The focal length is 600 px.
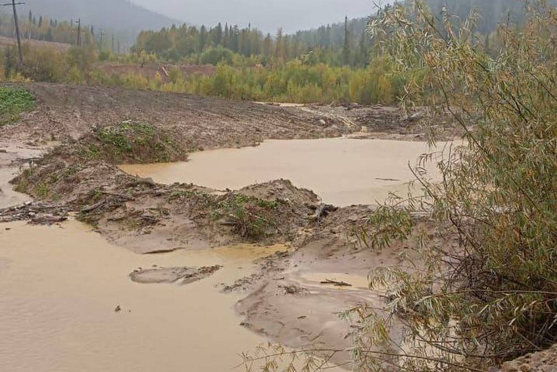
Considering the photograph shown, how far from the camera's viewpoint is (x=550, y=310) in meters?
3.89

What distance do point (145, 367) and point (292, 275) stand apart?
245 centimetres

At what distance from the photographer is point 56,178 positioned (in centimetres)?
1142

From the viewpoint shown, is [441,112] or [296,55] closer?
[441,112]

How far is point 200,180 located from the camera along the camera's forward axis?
535 inches

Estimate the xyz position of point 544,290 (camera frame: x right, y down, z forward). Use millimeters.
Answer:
(1757, 691, 3949)

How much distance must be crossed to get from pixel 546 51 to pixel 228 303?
399 centimetres

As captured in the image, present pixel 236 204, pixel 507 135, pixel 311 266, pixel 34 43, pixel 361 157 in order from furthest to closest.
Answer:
pixel 34 43, pixel 361 157, pixel 236 204, pixel 311 266, pixel 507 135

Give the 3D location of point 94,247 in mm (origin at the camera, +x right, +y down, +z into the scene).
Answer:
(-2589, 859, 8414)

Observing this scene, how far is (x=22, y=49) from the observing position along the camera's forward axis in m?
39.7

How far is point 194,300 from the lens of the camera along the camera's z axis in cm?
658

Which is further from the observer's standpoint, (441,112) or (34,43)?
(34,43)

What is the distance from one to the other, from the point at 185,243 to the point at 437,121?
16.1 ft

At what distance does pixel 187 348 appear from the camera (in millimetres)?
5488

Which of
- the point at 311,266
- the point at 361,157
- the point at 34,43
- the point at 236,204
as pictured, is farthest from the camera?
the point at 34,43

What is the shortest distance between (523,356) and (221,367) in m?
2.57

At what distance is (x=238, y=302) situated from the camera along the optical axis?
6.48 meters

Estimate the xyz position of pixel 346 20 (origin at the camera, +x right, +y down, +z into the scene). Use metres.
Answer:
(6.10, -14.90, 54.00)

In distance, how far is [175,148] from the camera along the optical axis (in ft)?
55.5

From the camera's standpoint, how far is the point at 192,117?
22406 mm

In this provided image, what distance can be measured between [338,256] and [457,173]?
360 centimetres

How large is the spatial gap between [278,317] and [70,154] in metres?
8.98

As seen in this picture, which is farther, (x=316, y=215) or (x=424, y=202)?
(x=316, y=215)
